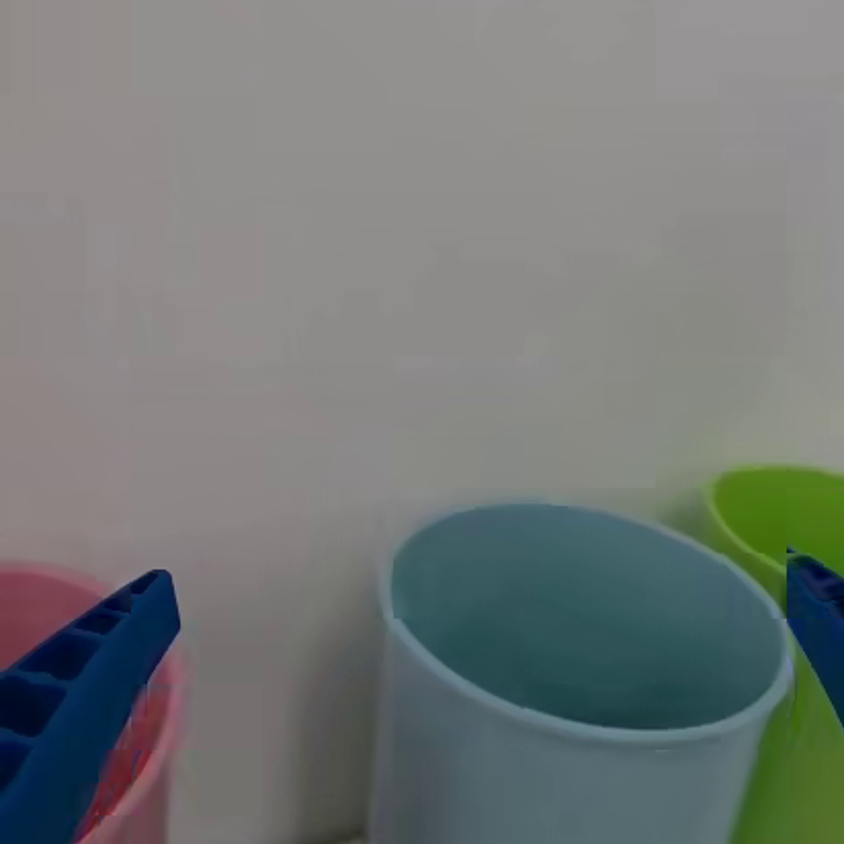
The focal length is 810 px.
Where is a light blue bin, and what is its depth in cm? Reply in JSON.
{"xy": [554, 808], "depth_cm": 26.2}
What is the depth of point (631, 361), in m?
0.426
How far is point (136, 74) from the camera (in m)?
0.294
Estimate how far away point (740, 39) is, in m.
0.394
